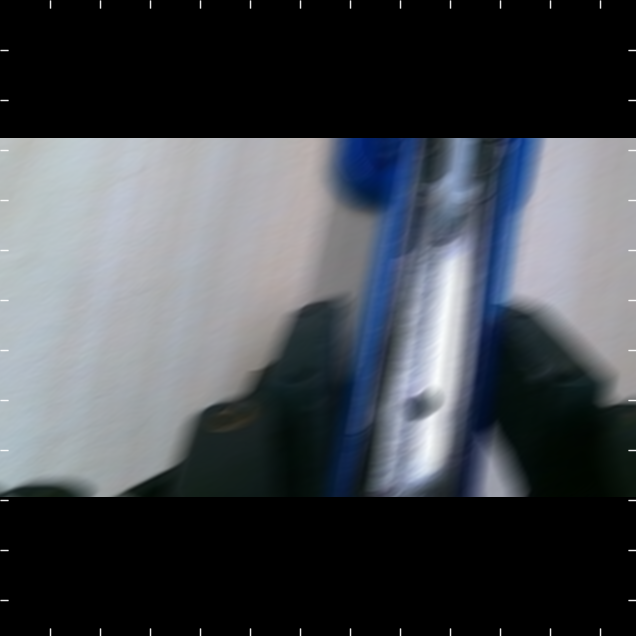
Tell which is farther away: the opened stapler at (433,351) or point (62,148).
Point (62,148).

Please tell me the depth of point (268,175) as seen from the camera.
13.1cm.

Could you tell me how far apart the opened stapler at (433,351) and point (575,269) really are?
6.9cm.

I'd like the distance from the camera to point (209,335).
12.2cm.

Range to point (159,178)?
12.9cm.

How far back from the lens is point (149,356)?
12.1cm.

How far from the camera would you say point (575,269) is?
13.0cm.

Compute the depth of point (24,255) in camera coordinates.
12.4cm.

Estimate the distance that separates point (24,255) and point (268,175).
6.0cm.

